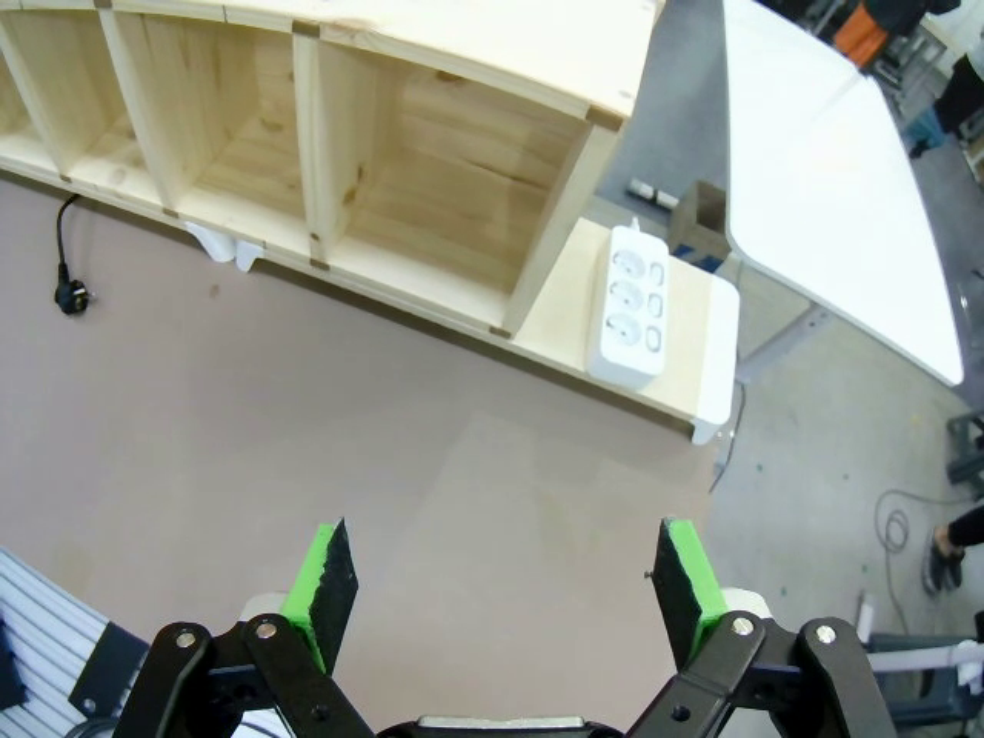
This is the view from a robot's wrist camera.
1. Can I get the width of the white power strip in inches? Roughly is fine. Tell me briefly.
Around 3 in, I'd say.
